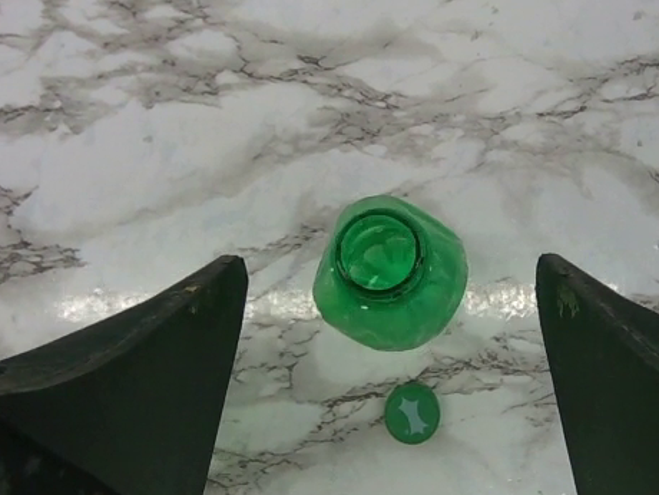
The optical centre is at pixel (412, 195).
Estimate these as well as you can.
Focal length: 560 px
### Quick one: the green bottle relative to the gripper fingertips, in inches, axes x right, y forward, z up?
(0.0, 0.7, -0.1)

